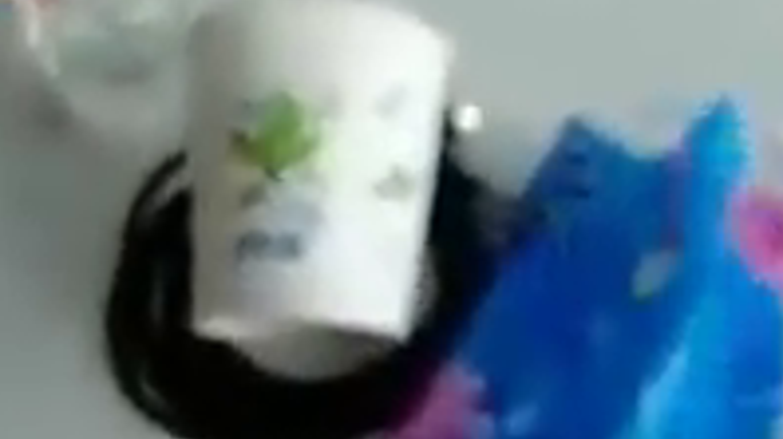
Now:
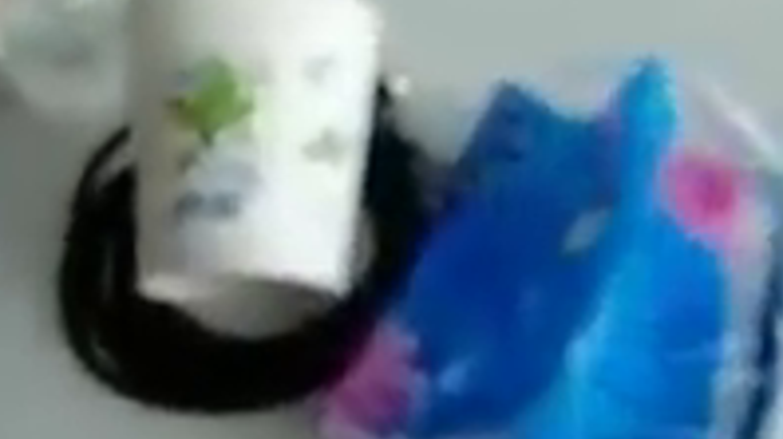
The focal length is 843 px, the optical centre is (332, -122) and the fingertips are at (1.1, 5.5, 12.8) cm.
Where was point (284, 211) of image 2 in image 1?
[350, 251]
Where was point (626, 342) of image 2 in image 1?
[698, 388]
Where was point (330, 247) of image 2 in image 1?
[394, 288]
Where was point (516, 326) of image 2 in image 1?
[584, 371]
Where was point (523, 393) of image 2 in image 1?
out of view
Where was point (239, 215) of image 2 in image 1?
[303, 256]
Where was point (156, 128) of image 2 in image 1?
[217, 159]
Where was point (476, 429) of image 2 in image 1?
out of view
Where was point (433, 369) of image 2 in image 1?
[498, 413]
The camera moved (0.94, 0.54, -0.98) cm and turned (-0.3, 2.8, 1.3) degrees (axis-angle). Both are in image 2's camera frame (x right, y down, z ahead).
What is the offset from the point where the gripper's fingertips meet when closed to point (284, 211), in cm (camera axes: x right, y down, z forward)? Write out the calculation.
Match in image 1: (350, 251)
Lens distortion: too large to triangulate
Estimated depth ≈ 19.0 cm
Right of the camera ≈ -1.1 cm
Down from the camera ≈ 8.0 cm
From the fingertips = (right, down, depth) - fingertips = (-1.1, 8.0, 19.0) - (1.1, 5.5, 12.8) = (-2.2, 2.5, 6.2) cm
If I closed now, would that point be between the fingertips? no
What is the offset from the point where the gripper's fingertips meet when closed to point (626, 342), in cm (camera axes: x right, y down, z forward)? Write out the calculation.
Match in image 1: (698, 388)
Lens distortion: too large to triangulate
Estimated depth ≈ 17.3 cm
Right of the camera ≈ 7.1 cm
Down from the camera ≈ 11.2 cm
From the fingertips = (right, down, depth) - fingertips = (7.1, 11.2, 17.3) - (1.1, 5.5, 12.8) = (6.0, 5.7, 4.5) cm
If I closed now, would that point be between the fingertips? no
